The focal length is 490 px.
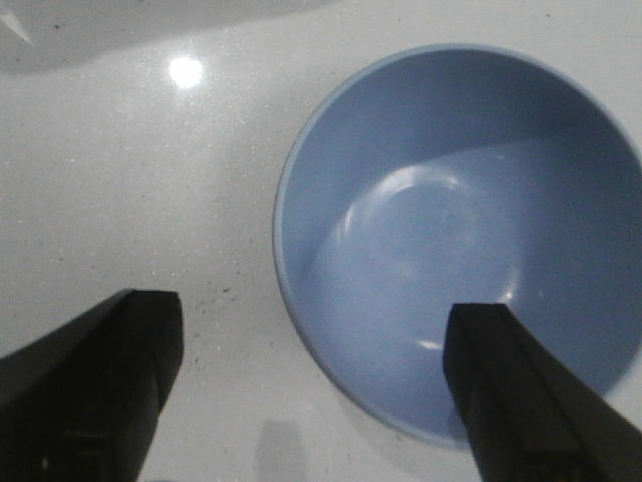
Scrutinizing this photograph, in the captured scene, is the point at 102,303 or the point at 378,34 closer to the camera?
the point at 102,303

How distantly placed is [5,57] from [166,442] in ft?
0.622

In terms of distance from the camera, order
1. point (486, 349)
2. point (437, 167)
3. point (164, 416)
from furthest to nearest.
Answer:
point (437, 167) > point (164, 416) > point (486, 349)

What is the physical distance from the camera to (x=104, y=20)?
23.8 cm

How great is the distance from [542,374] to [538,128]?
0.142 meters

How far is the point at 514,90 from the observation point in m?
0.193

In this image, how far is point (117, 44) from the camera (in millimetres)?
236

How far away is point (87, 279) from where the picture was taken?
21.5cm

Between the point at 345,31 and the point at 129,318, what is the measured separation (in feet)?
0.621

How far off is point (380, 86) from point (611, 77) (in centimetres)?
13.4

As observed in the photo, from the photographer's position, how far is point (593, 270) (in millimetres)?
188

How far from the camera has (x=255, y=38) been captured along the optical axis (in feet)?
0.785

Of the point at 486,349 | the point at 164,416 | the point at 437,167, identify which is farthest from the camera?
the point at 437,167

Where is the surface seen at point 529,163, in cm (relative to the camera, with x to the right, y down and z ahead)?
(8.8, -2.3, 20.9)

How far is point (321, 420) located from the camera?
8.23 inches

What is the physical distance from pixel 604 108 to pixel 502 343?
12.9cm

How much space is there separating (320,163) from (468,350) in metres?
0.111

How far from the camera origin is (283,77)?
9.29 inches

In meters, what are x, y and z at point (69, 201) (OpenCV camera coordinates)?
(-0.112, -0.008, 0.221)

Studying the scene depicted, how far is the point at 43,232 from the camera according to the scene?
0.715ft

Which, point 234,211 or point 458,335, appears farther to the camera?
point 234,211

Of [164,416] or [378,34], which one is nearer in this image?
[164,416]

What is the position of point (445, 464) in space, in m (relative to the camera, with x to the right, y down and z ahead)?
(0.052, 0.103, 0.208)
